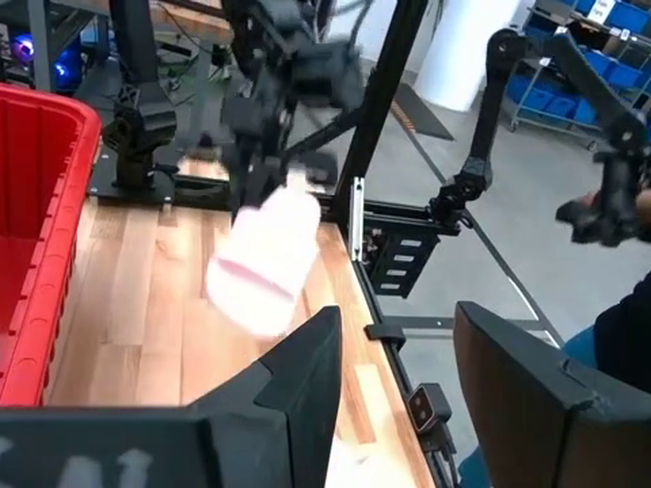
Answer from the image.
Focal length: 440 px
Q1. Can you tell how far the surface at (198, 358) is from the camera? Answer in a sentence.
A1. The surface at (198, 358) lies at roughly 54.5 cm from the camera.

Q2. What's nearer the camera in this picture, the surface at (643, 422) or the surface at (469, 286)? Answer in a sentence.
A2. Between the surface at (643, 422) and the surface at (469, 286), the lens is nearest to the surface at (643, 422).

Q3. Camera-to-surface at (574, 387) range? Answer in a sentence.
A3. In camera coordinates, the surface at (574, 387) has a depth of 6.1 cm.

Q4. For this image, determine the depth of the surface at (107, 46). Answer in a sentence.
A4. The distance from the camera to the surface at (107, 46) comes out to 299.5 cm.

Q5. Is the surface at (536, 251) less than 100 cm away from where the picture was taken?
A5. No.

Q6. What's the camera depth reading for the surface at (250, 204)? Answer in a sentence.
A6. The camera sees the surface at (250, 204) at a depth of 49.8 cm.

